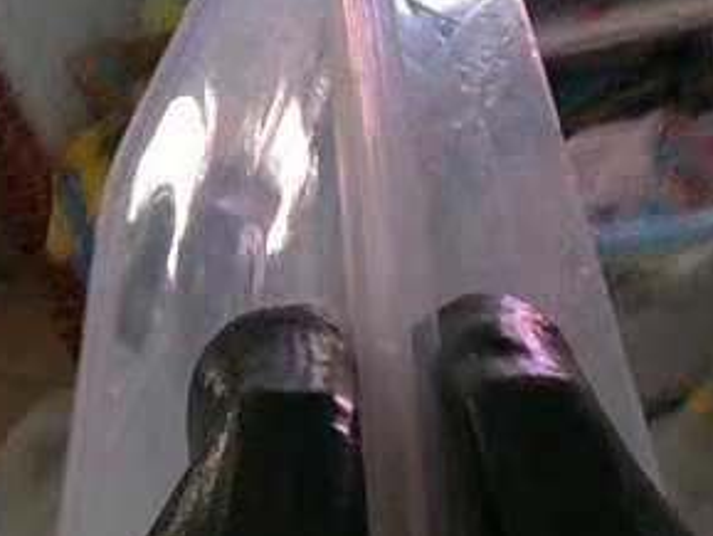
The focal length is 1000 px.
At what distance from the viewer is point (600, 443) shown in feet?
0.24

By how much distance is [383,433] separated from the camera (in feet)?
0.28

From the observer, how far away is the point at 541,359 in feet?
0.28

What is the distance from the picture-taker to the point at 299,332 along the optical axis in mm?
87

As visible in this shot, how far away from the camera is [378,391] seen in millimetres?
88

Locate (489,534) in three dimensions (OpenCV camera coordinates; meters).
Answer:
(0.009, 0.019, 0.070)

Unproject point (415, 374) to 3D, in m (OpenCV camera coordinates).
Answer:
(0.005, 0.010, 0.090)

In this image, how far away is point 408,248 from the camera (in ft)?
0.33

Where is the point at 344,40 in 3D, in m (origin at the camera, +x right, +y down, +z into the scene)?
(-0.002, -0.026, 0.114)

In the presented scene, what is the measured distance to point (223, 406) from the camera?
7.8 centimetres

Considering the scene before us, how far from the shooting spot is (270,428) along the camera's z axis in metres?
0.07

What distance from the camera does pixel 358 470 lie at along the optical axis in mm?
72
